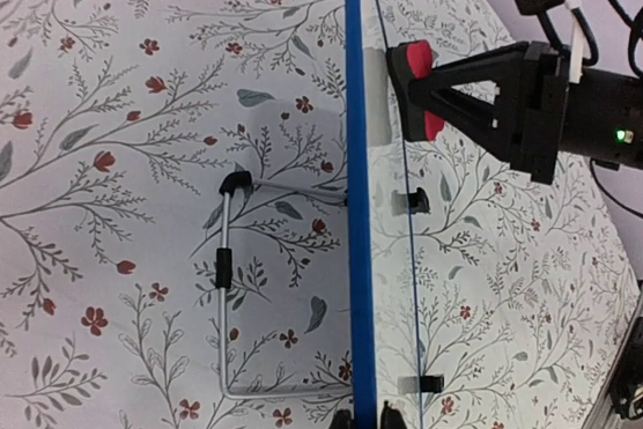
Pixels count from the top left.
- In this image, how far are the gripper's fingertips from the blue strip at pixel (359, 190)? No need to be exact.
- 6cm
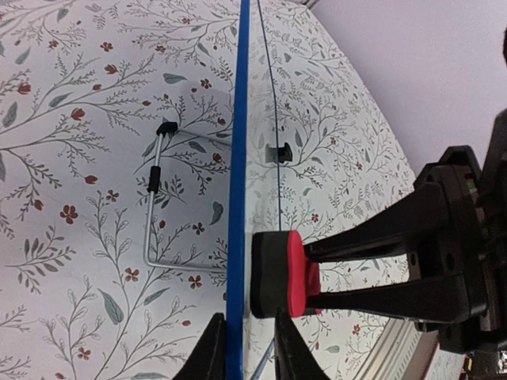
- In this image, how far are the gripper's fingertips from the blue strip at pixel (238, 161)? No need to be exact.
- 6cm
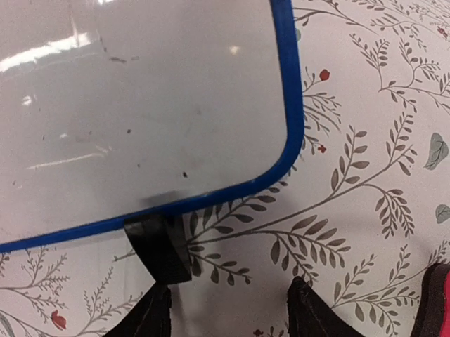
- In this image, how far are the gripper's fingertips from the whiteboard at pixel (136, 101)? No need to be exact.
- 8cm
